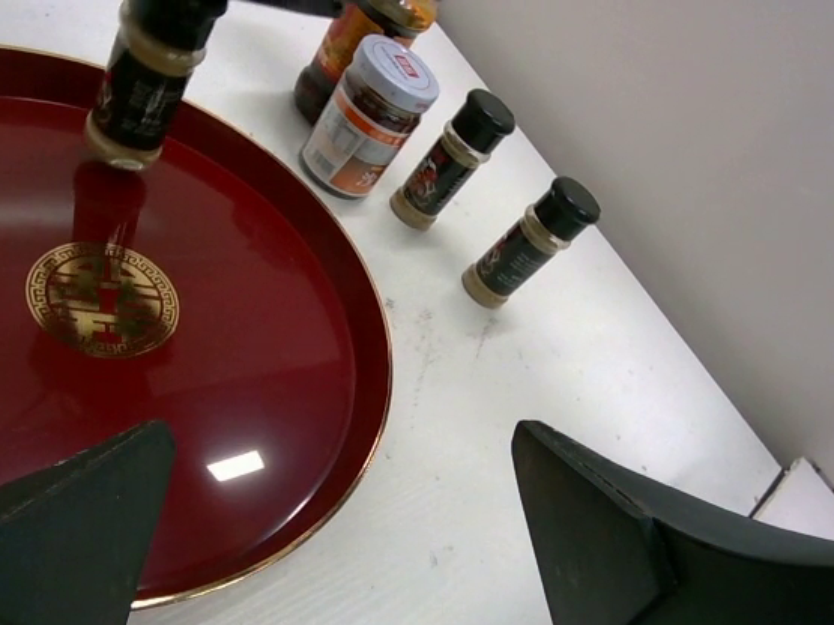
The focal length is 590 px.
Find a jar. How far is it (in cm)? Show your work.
Position in the image: (388, 89)
Opposite edges: (330, 192), (409, 51)
Apparent size = sqrt((409 - 330)^2 + (192 - 51)^2) = 162 px
Actual size: about 10.7 cm
Distance = focal length * actual size / apparent size = 590 * 10.7 / 162 = 39.0 cm
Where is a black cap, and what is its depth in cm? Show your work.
Position in the image: (568, 209)
Opposite edges: (547, 229), (587, 189)
Apparent size = sqrt((587 - 547)^2 + (229 - 189)^2) = 57 px
Actual size: about 4.0 cm
Distance = focal length * actual size / apparent size = 590 * 4.0 / 57 = 41.4 cm
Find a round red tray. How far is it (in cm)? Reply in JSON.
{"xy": [77, 299], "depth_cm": 27.6}
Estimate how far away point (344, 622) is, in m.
0.264
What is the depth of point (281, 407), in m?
0.304
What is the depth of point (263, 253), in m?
0.357
